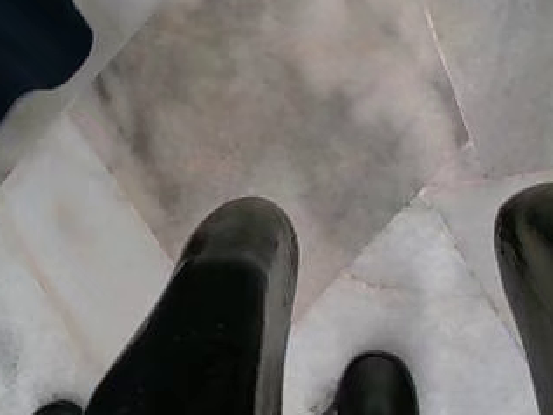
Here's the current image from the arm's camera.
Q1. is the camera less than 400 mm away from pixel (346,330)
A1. nope

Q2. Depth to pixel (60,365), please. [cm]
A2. around 68.6 cm

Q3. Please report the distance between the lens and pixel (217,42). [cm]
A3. around 68.0 cm

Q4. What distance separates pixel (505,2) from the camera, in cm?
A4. around 63.7 cm

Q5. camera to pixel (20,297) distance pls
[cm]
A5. around 69.8 cm

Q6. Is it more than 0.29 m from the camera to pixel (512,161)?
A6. yep

